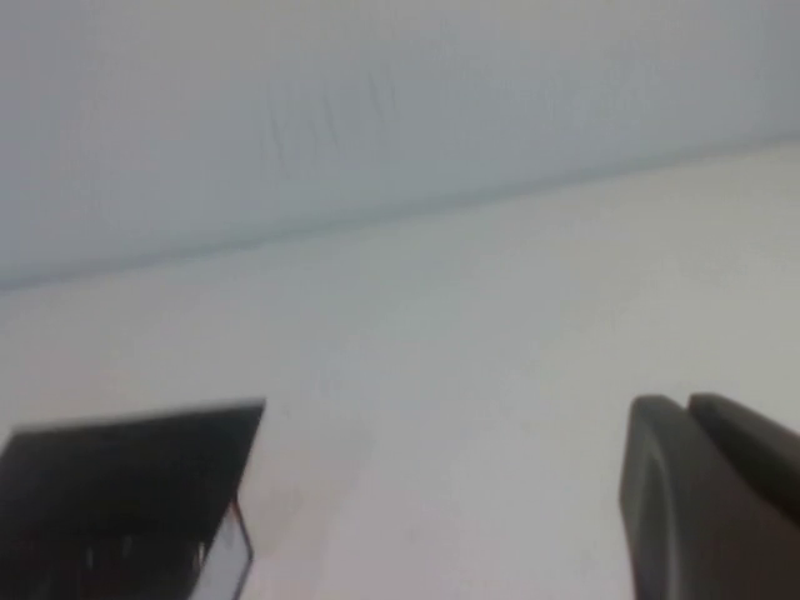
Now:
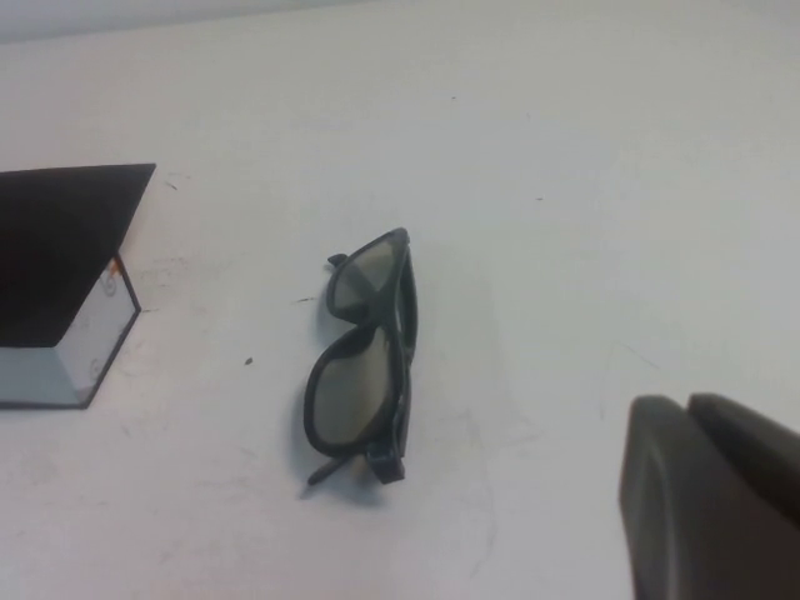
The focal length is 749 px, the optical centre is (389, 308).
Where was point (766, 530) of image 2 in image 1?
on the gripper
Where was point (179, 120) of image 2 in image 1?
[284, 361]
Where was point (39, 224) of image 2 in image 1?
[167, 477]
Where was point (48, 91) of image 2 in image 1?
[169, 340]
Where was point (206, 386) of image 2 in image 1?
out of view
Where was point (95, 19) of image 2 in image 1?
[210, 270]
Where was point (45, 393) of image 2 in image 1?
out of view
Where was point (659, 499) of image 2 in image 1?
on the gripper
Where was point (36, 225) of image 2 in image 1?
[164, 479]
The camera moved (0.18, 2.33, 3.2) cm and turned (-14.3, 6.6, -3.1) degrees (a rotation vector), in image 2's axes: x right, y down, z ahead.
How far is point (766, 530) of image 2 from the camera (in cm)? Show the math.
Same point in image 1: it moves with the camera, so can't triangulate
Depth by eye ~ 7.7 cm
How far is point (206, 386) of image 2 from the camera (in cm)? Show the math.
Same point in image 1: out of view, so can't triangulate
Depth by eye ~ 33.4 cm
